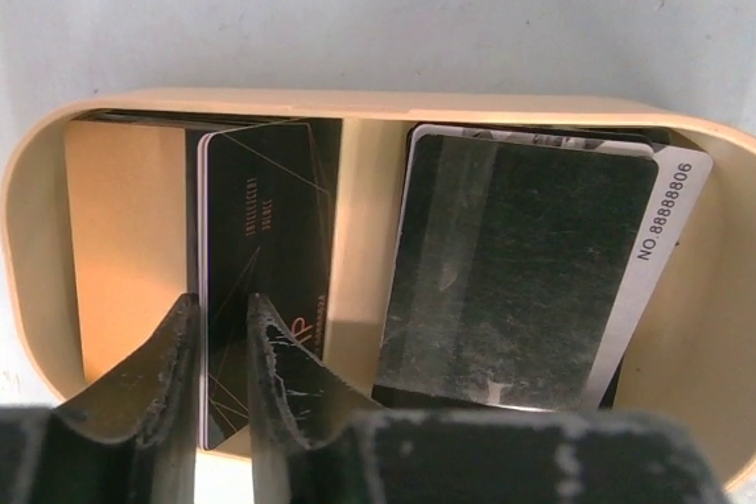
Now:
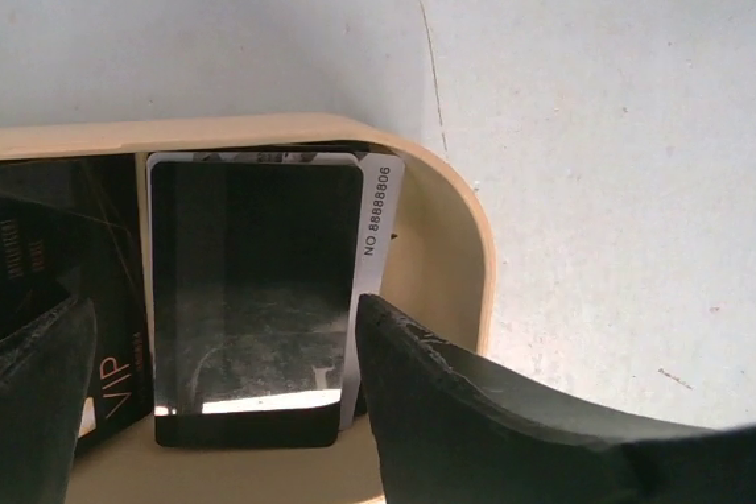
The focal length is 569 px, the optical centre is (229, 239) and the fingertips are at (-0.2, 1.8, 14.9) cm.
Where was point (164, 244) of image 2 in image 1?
[415, 218]
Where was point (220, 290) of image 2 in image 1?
[465, 272]
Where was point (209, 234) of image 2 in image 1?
[464, 213]
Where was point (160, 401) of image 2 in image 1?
[381, 371]
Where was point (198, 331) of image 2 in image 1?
[434, 309]
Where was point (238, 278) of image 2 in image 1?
[487, 263]
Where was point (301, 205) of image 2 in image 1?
[575, 195]
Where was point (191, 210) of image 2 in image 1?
[451, 187]
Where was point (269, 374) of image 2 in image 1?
[502, 366]
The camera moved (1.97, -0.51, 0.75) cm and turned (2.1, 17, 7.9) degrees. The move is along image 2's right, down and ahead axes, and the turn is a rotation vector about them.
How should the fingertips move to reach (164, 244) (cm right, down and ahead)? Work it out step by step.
Same point in image 1: (415, 218)
Lens distortion: small
With the camera's turn undone = (415, 218) rotated by (-2.1, -17, -7.9) degrees = (237, 227)
Disparity in x = 237 - 164 = 73 px
Pixels from centre = 237 - 229 = 8 px
Depth = (focal length × move right - pixels from centre × move ahead) / disparity = (569 × 1.97 - 8 × 0.75) / 73 = (1120.93 - 6) / 73 = 1114.93 / 73 = 15.3 cm
Right of the camera = (x - centre x) × depth / focal length = (164 - 229) × 15.3 / 569 = -1.7 cm
Down from the camera = (y - centre y) × depth / focal length = (244 - 239) × 15.3 / 569 = 0.1 cm
From the fingertips = (right, down, depth) - fingertips = (-1.7, 0.1, 15.3) - (-0.2, 1.8, 14.9) = (-1.5, -1.7, 0.4) cm
Between the fingers? maybe
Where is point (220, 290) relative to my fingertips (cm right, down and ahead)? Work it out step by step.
Same point in image 1: (465, 272)
Lens distortion: small
With the camera's turn undone = (465, 272) rotated by (-2.1, -17, -7.9) degrees = (288, 271)
Disparity in x = 288 - 220 = 68 px
Pixels from centre = 288 - 229 = 59 px
Depth = (focal length × move right - pixels from centre × move ahead) / disparity = (569 × 1.97 - 59 × 0.75) / 68 = (1120.93 - 44.25) / 68 = 1076.68 / 68 = 15.8 cm
Right of the camera = (x - centre x) × depth / focal length = (220 - 229) × 15.8 / 569 = -0.2 cm
Down from the camera = (y - centre y) × depth / focal length = (290 - 239) × 15.8 / 569 = 1.4 cm
From the fingertips = (right, down, depth) - fingertips = (-0.2, 1.4, 15.8) - (-0.2, 1.8, 14.9) = (0.0, -0.4, 0.9) cm
Between the fingers? maybe
